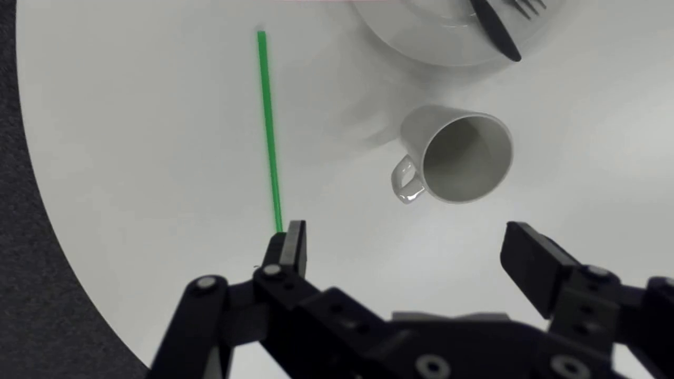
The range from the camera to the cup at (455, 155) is 390 millimetres.
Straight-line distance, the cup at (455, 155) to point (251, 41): 244 millimetres.
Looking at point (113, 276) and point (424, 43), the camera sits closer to point (424, 43).
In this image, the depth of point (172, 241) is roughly 449 millimetres.
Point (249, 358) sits 541 millimetres from the camera.
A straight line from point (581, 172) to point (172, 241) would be 524 millimetres long.
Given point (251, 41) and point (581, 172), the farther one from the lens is point (581, 172).
